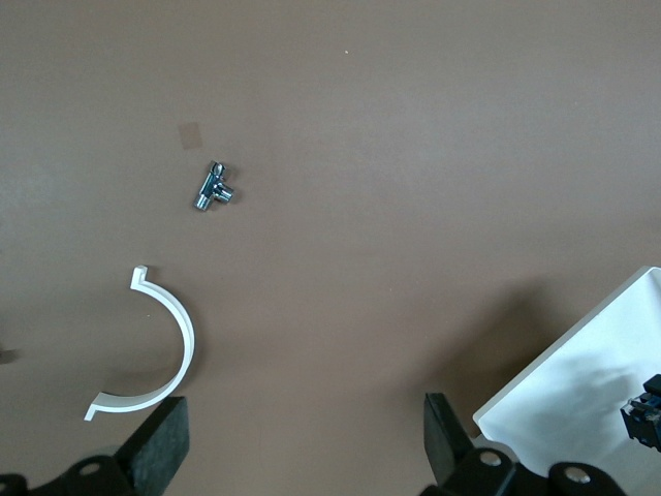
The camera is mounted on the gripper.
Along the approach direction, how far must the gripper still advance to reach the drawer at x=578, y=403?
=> 0.257 m
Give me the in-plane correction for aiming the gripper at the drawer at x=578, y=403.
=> 0.276 m to the right, 0.124 m down
